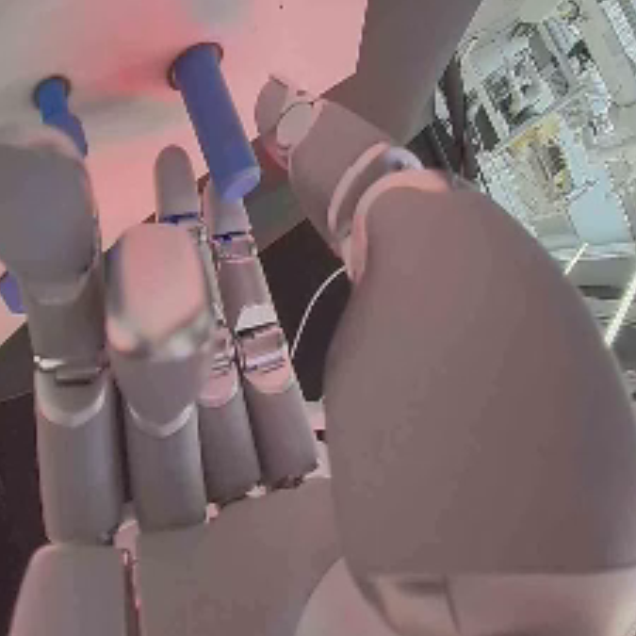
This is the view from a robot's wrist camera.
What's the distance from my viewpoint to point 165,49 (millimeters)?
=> ~108mm
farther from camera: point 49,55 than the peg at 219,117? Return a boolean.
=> False
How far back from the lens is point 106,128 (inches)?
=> ~4.8in
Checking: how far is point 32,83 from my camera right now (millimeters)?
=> ~82mm
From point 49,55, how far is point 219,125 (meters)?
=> ~0.056m
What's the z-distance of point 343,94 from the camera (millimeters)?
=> ~252mm
